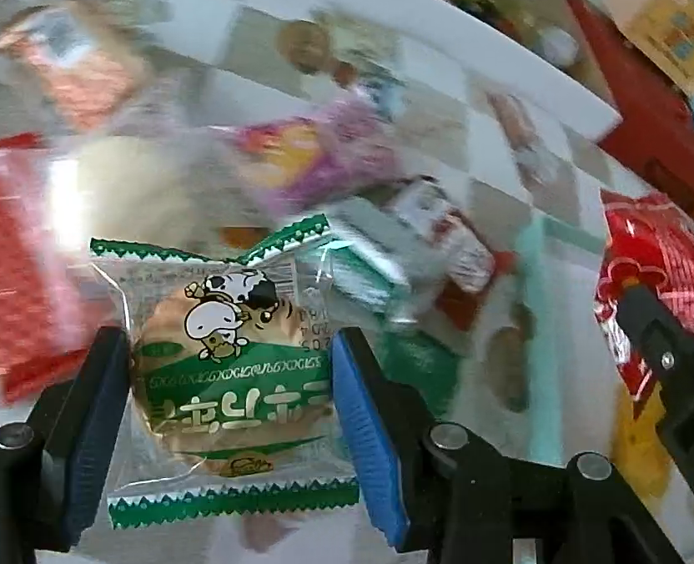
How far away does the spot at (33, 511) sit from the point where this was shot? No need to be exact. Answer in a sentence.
The distance from the camera to the spot at (33, 511) is 6 centimeters.

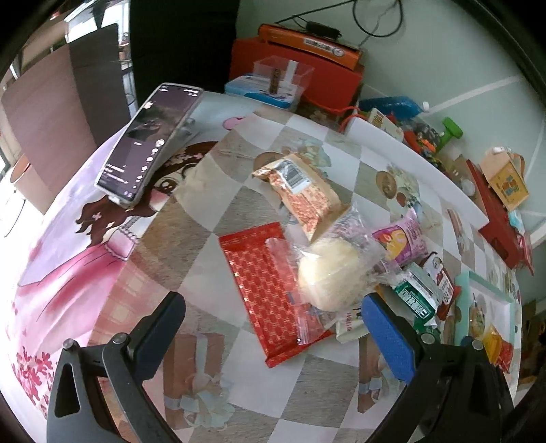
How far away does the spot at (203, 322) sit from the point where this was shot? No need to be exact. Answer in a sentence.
The distance from the camera to the spot at (203, 322) is 15 centimeters.

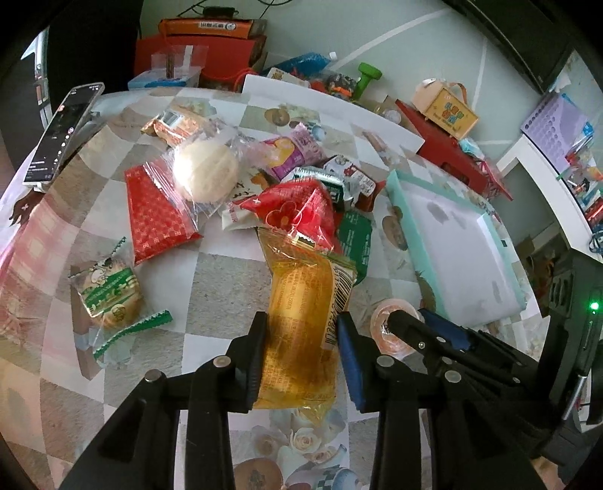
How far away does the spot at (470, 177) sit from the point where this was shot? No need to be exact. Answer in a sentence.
The distance from the camera to the spot at (470, 177) is 54 centimeters.

